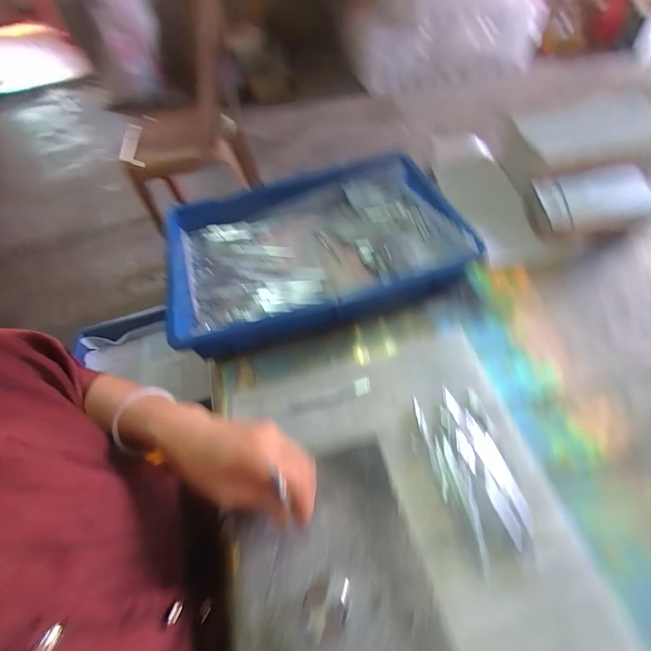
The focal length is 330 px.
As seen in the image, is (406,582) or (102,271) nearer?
(406,582)

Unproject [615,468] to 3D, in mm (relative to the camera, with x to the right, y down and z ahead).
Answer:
(313, 154, 352)

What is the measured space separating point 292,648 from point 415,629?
0.313ft

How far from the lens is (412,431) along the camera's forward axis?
1.252 ft

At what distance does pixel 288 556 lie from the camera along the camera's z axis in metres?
0.289

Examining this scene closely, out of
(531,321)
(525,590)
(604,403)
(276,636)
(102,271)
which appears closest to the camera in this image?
(276,636)

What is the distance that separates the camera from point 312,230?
23.41 inches

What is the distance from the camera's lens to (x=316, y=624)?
9.12 inches

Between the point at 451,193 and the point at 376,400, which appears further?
the point at 451,193

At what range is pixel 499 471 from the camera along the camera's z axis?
1.141 ft

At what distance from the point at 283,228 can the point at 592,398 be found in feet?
1.720

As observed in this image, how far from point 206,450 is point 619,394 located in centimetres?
46.5

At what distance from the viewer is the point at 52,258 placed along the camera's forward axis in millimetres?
1629

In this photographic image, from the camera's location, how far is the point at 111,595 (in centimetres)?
21.3

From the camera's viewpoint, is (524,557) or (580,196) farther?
(580,196)

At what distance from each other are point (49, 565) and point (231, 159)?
1.229 meters

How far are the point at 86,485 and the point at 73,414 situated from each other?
69 millimetres

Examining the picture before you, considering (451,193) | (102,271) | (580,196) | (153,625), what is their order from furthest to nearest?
1. (102,271)
2. (451,193)
3. (580,196)
4. (153,625)

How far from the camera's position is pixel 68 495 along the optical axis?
0.222m

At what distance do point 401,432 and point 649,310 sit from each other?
0.389 meters

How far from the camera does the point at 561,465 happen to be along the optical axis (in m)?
0.354

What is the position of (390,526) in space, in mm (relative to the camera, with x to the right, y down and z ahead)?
(58, 179, 292)

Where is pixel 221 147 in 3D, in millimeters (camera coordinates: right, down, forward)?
(-374, -644, 1182)
